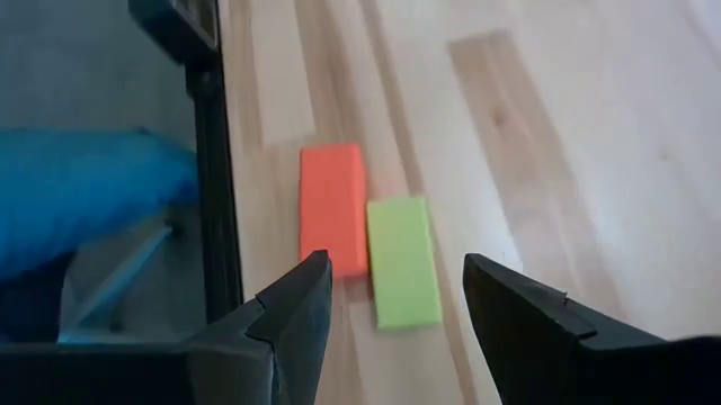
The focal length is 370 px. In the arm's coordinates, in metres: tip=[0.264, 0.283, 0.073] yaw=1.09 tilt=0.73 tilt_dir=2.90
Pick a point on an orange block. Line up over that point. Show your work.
Orange block: at (332, 208)
Spot straight below the gripper: (416, 289)
Error right in the image ~ -0.034 m
Error up in the image ~ 0.035 m
Image right, in the arm's axes = (cos(yaw), sin(yaw)) = (cos(1.09), sin(1.09)) = (0.462, 0.887)
Image up, in the arm's axes = (-sin(yaw), cos(yaw)) = (-0.887, 0.462)
Move = error right * image right + error up * image up = -0.034 * (0.462, 0.887) + 0.035 * (-0.887, 0.462) = (-0.047, -0.014) m
New position = tip + move = (0.264, 0.283) + (-0.047, -0.014) = (0.217, 0.269) m
Distance to move = sqrt((-0.047)**2 + (-0.014)**2) = 0.049 m
Already lined up (within 0.02 m)? 0.049 >= 0.02, so no
